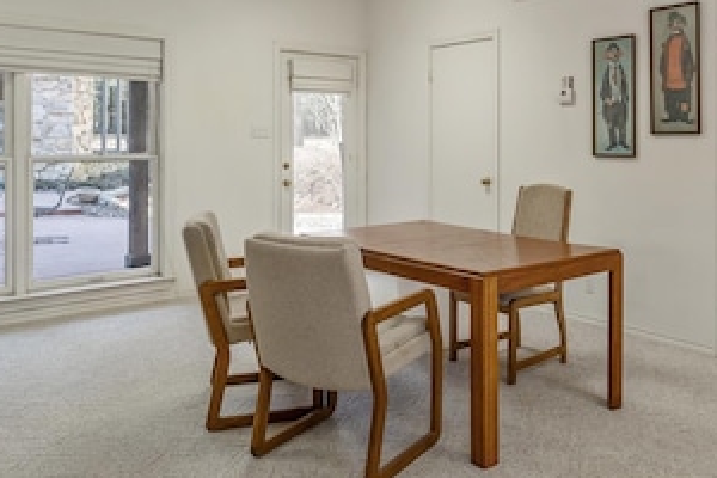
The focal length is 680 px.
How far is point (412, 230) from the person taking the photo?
13.1ft

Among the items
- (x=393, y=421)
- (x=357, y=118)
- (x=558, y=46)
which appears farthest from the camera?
(x=357, y=118)

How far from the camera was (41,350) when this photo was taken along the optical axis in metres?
4.47

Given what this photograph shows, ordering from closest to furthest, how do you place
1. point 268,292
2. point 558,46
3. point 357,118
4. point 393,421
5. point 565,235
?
point 268,292, point 393,421, point 565,235, point 558,46, point 357,118

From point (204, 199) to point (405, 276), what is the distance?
2.95m

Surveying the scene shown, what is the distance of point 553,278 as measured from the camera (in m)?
2.86

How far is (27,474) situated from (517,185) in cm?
338

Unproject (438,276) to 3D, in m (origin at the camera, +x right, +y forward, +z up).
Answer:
(0.34, 2.84, -0.15)

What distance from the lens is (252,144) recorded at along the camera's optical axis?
227 inches

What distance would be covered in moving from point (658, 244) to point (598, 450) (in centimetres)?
174

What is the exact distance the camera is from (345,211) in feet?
21.0

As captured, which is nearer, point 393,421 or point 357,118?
point 393,421

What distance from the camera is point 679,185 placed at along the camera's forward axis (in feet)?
12.5

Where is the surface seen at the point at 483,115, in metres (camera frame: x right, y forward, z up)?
(0.99, 5.13, 0.96)

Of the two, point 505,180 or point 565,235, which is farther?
point 505,180

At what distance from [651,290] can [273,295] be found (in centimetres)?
258

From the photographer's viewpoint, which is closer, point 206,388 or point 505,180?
point 206,388

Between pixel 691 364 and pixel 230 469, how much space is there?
2456mm

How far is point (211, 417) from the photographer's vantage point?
3.13 m

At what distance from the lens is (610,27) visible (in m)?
4.10

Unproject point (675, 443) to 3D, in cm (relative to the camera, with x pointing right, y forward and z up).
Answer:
(131, 274, -84)

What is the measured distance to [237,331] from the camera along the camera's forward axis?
3.14 meters

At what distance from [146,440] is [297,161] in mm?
3372
